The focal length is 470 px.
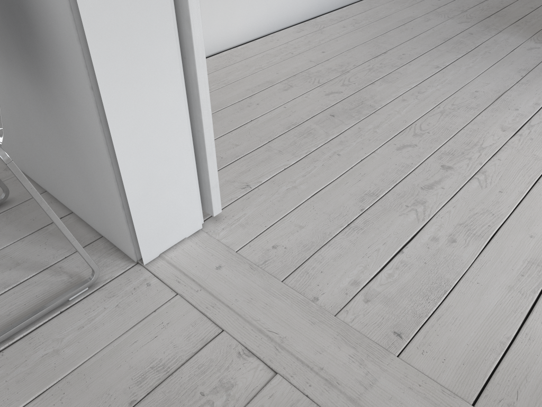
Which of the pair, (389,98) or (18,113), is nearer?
(18,113)

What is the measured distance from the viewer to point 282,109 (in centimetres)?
204

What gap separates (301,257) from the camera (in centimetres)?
131

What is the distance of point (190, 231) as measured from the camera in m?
1.38

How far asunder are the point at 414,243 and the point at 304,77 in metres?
1.24

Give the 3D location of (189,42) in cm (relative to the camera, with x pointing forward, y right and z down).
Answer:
(111, -19, -38)

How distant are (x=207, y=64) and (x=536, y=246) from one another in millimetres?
1801

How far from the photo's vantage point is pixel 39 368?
3.42ft

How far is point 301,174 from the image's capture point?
5.37ft

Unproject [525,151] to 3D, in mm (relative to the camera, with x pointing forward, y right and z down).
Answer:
(1731, 940, -186)

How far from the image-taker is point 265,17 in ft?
9.38

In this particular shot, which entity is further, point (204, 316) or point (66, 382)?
point (204, 316)

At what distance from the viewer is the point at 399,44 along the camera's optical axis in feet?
8.79

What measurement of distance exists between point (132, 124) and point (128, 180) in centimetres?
14

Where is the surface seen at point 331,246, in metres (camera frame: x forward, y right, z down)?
(1.34, 0.17, 0.13)

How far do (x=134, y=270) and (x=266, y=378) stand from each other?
490 mm

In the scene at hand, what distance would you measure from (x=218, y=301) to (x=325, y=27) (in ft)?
7.46

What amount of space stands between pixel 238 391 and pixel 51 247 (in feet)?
2.39

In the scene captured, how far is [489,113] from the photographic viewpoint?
1.97 meters

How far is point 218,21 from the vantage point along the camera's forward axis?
260 cm

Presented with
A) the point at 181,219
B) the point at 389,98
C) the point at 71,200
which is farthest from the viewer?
the point at 389,98

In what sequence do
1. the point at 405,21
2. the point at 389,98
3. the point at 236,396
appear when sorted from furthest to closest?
the point at 405,21 → the point at 389,98 → the point at 236,396

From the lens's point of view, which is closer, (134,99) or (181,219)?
(134,99)
